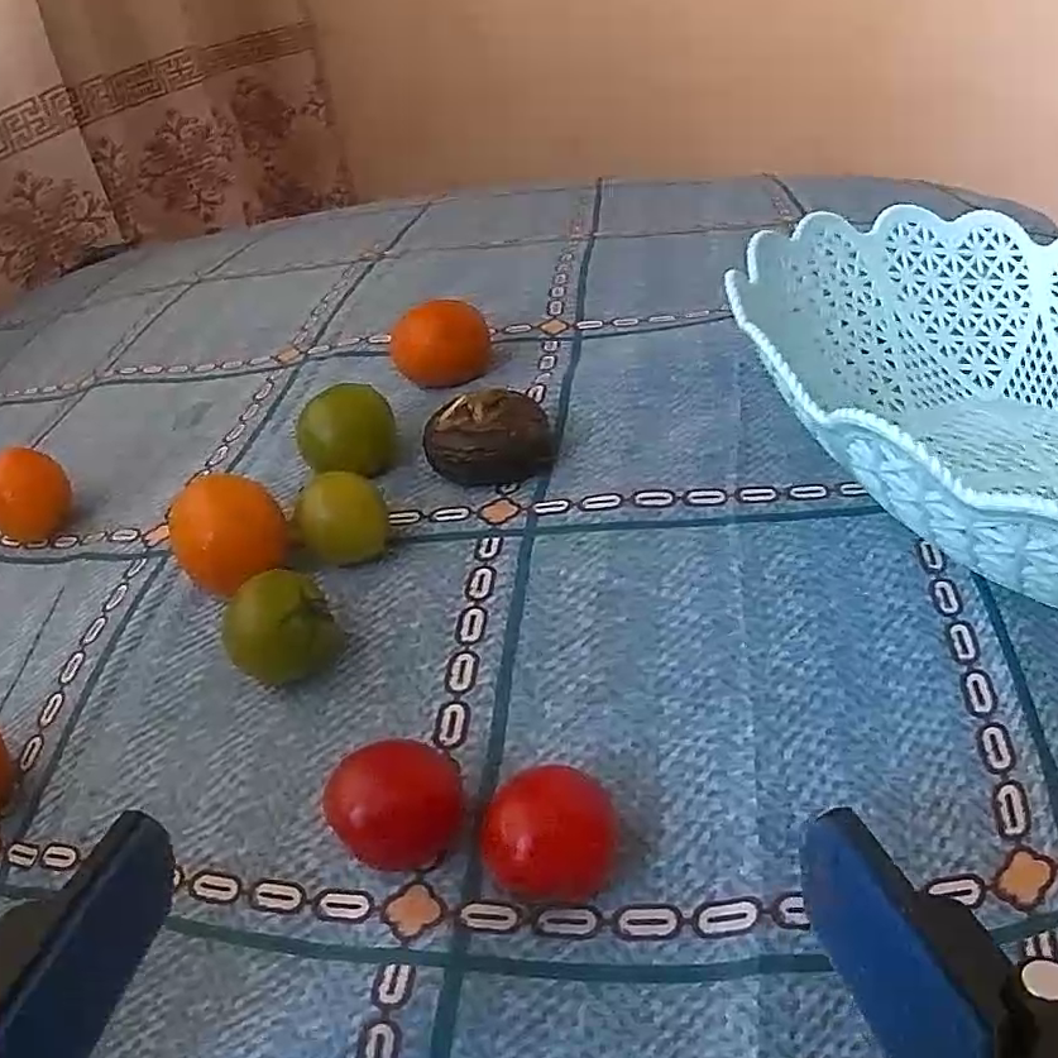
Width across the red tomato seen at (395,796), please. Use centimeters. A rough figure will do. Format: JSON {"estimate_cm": 3}
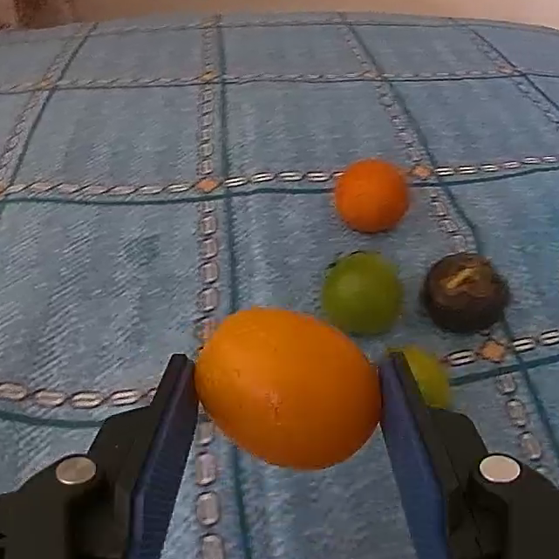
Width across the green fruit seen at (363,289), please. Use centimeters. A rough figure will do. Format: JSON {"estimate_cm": 3}
